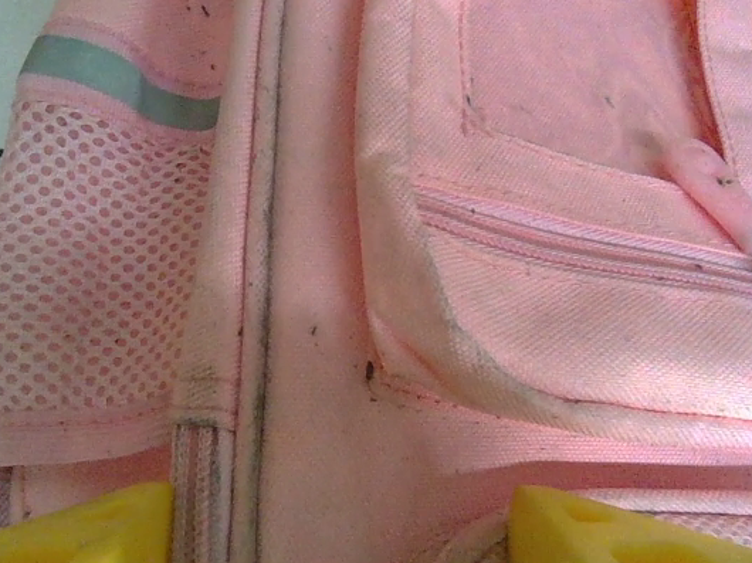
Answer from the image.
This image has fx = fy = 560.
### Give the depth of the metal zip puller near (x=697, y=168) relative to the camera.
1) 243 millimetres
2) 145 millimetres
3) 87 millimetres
2) 145 millimetres

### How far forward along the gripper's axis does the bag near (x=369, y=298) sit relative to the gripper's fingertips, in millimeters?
25 millimetres

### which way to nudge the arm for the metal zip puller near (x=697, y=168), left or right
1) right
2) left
1) right

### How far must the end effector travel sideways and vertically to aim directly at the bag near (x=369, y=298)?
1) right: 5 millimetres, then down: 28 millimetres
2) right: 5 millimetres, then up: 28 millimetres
2) right: 5 millimetres, then up: 28 millimetres

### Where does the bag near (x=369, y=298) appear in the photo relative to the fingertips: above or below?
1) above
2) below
1) above

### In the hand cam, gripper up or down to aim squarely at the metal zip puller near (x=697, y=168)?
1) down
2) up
2) up

